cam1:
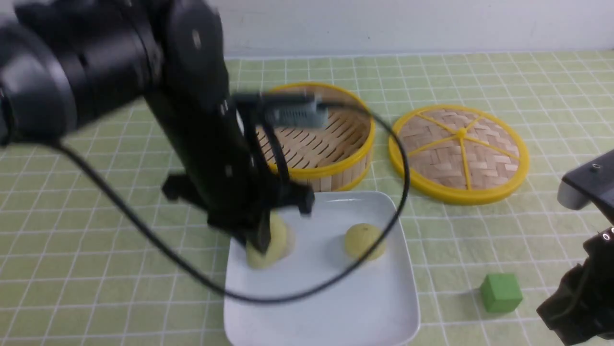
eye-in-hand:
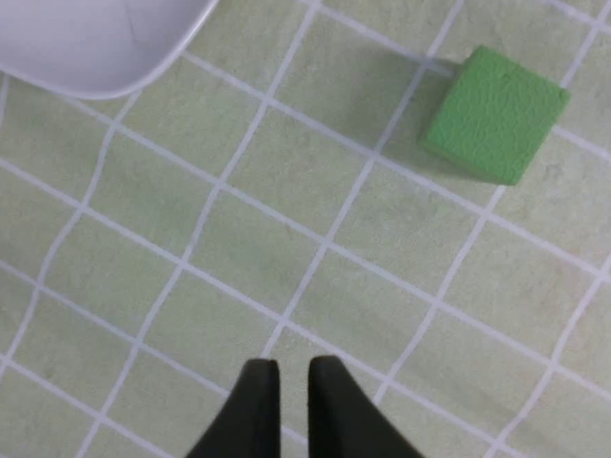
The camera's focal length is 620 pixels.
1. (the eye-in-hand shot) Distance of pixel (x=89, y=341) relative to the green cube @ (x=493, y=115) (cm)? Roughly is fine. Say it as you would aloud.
eighteen centimetres
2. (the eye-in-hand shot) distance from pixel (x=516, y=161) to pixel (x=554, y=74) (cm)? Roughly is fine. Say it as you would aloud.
five centimetres
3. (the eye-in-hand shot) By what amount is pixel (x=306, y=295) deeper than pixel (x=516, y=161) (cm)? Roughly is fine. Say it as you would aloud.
four centimetres
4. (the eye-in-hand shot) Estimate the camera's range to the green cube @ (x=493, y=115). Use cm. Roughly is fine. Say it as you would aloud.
twenty-two centimetres
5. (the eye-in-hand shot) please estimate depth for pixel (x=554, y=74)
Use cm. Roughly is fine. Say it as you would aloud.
twenty-five centimetres
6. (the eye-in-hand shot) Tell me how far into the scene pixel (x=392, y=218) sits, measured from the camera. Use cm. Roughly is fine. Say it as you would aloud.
twenty-five centimetres
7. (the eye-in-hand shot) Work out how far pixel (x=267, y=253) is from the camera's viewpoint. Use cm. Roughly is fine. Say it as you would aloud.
twenty-six centimetres
